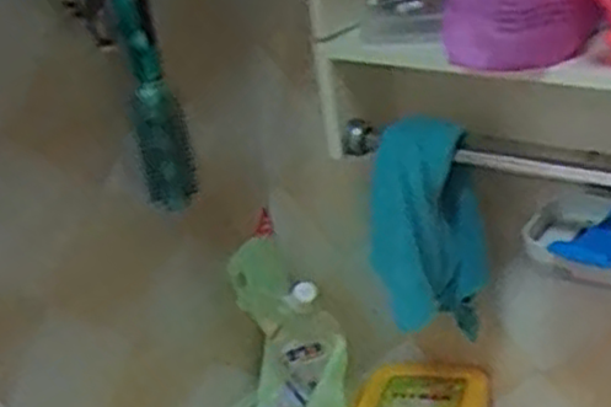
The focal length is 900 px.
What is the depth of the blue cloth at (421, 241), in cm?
74.0
